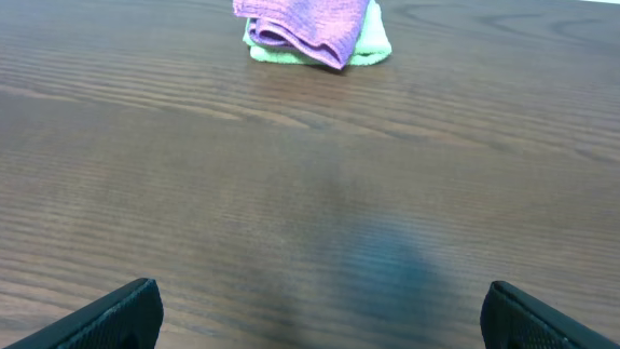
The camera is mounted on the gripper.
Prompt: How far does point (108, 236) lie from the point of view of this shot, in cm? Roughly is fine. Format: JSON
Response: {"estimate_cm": 24}

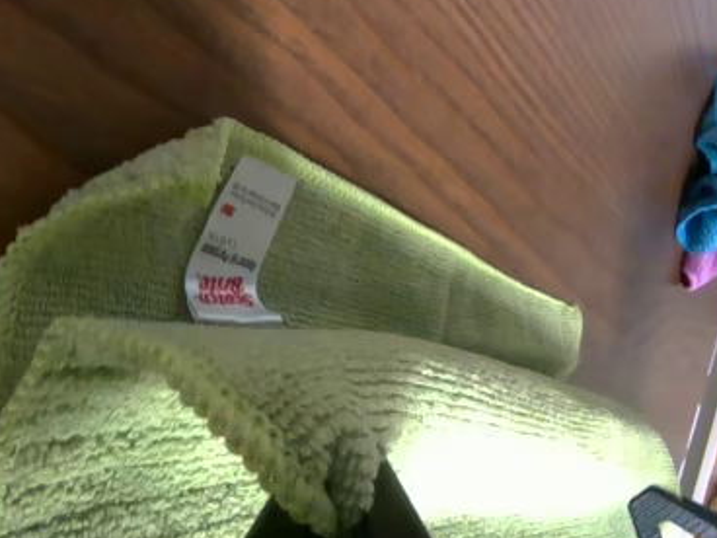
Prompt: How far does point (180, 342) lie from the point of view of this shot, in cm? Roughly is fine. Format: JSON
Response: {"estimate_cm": 9}

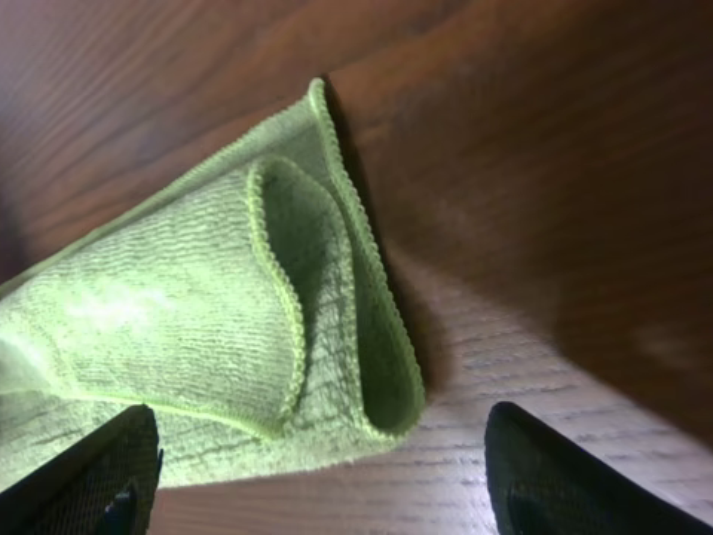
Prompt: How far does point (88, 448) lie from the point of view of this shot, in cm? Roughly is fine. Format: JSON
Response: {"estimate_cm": 7}

